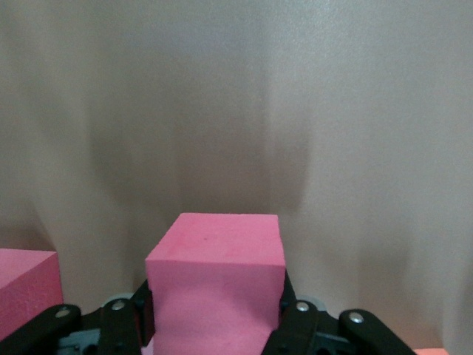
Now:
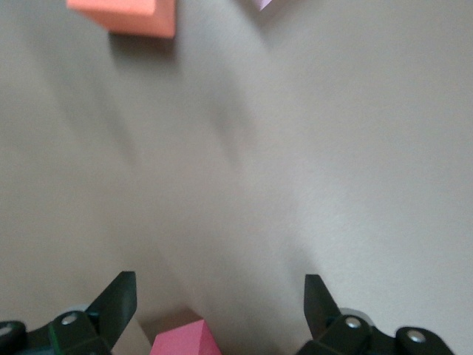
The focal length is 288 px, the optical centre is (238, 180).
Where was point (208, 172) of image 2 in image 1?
[346, 47]
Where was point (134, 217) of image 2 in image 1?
[204, 70]
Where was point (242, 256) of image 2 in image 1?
[328, 196]
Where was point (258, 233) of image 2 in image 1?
[368, 172]
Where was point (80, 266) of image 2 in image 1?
[88, 113]
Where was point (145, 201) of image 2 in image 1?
[232, 52]
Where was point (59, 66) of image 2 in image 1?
out of view
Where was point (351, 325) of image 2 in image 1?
on the gripper
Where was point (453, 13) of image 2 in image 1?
out of view
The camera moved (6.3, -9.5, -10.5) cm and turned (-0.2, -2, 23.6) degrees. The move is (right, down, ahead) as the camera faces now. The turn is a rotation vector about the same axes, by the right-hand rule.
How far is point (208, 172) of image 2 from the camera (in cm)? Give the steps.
Same point in image 1: (346, 47)
Lens distortion: small
Corrected for the turn = (346, 47) rotated by (0.2, 2, -23.6) degrees = (294, 10)
Parallax in y = 10 - 172 = -162 px
Pixels from centre = 10 - 180 = -170 px
Depth = (focal length · move down - pixels from centre · move ahead) / parallax = (288 · (-9.5) - (-170) · (-10.5)) / (-162) = (-2736 - 1785) / (-162) = -4521 / (-162) = 27.9 cm
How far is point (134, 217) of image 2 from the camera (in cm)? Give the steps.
Same point in image 1: (204, 70)
Lens distortion: small
Corrected for the turn = (204, 70) rotated by (0.2, 2, -23.6) degrees = (173, 90)
Parallax in y = 90 - 217 = -127 px
Pixels from centre = 90 - 180 = -90 px
Depth = (focal length · move down - pixels from centre · move ahead) / parallax = (288 · (-9.5) - (-90) · (-10.5)) / (-127) = (-2736 - 945) / (-127) = -3681 / (-127) = 29.0 cm
